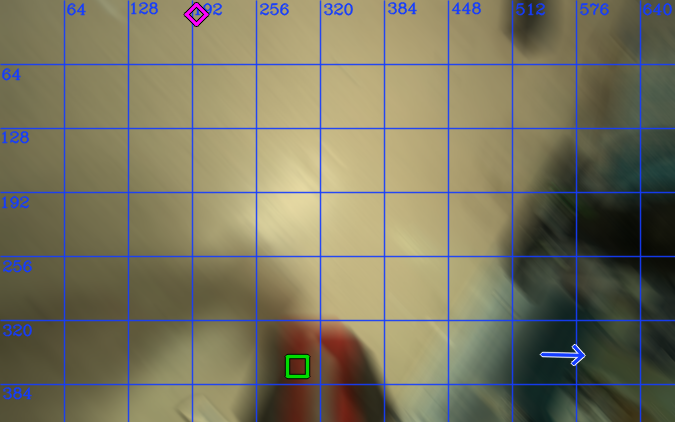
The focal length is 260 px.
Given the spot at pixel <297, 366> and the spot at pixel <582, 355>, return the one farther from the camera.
The spot at pixel <582, 355>.

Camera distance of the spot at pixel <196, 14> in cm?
7.1 cm.

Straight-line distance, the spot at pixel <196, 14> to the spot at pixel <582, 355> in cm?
69.2 cm.

